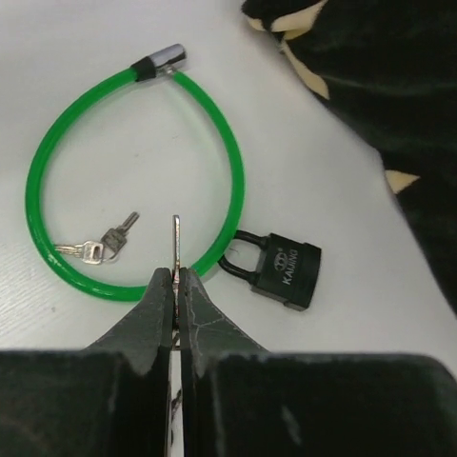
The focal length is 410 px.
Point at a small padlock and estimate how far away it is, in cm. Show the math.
Location: (283, 280)
Endpoints: (261, 294), (280, 236)
Apparent span = √((280 - 261)² + (294 - 236)²) = 61 px
Actual span ≈ 5.3 cm
Depth = focal length × actual span / apparent span = 410 × 5.3 / 61 = 35.6 cm
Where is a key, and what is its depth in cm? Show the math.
Location: (114, 238)
Endpoints: (107, 247), (138, 216)
Apparent span = √((138 - 107)² + (247 - 216)²) = 44 px
Actual span ≈ 3.9 cm
Depth = focal length × actual span / apparent span = 410 × 3.9 / 44 = 36.3 cm
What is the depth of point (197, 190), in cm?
37.9
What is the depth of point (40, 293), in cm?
32.1
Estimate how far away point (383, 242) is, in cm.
40.0
